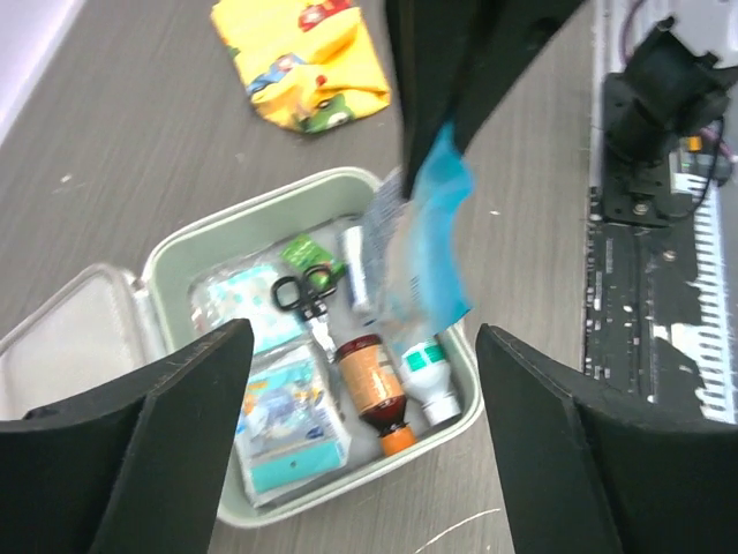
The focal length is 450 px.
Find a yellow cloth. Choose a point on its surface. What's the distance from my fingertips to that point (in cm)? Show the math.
Where the fingertips would meet: at (362, 330), depth: about 14.9 cm
Yellow cloth: at (306, 58), depth: about 52.8 cm
Ahead = object depth - fingertip depth = 52.8 - 14.9 = 37.9 cm
Right of the fingertips: about -7.1 cm
Down from the fingertips: about -27.6 cm
Distance = sqrt(ahead^2 + right^2 + down^2) = sqrt(37.9^2 + (-7.1)^2 + (-27.6)^2) = 47.4 cm
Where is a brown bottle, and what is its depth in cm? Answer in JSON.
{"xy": [375, 387], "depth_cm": 37.7}
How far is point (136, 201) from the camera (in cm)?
51.4
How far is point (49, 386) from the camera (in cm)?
38.1
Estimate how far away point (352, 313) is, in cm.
44.8
